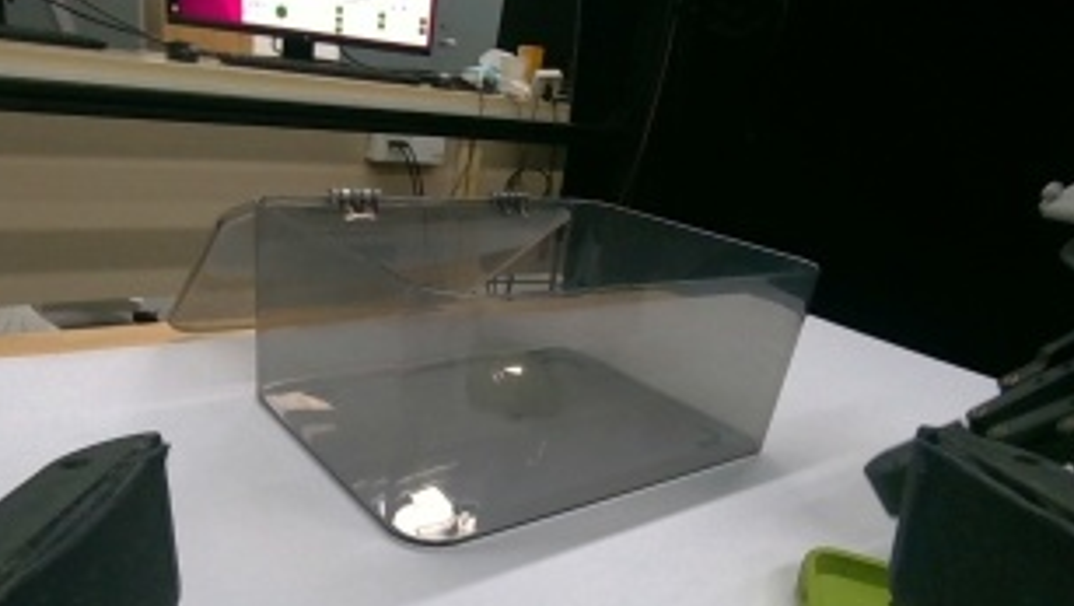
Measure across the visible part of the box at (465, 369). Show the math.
Actual size ≈ 25.4 cm
Edge pixels: (258, 361), (783, 382)
Apparent size = sqrt((783 - 258)^2 + (382 - 361)^2) = 525 px
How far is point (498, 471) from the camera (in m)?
0.282
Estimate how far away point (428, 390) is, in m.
0.257
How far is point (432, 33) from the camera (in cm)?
180.6
